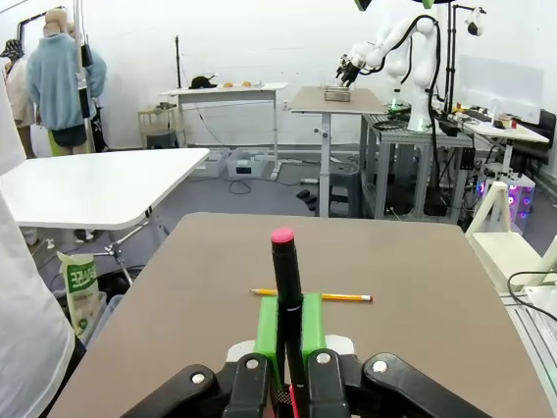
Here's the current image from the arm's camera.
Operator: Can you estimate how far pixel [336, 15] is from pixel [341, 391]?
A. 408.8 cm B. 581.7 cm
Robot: A
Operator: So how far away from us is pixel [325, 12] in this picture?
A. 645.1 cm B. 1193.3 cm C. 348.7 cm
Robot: C
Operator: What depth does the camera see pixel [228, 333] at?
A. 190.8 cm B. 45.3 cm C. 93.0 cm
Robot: B
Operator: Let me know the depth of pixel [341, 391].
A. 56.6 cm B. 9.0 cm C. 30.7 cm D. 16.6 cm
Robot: B
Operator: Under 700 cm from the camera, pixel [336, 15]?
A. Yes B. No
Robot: A
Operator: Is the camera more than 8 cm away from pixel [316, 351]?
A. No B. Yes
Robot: B
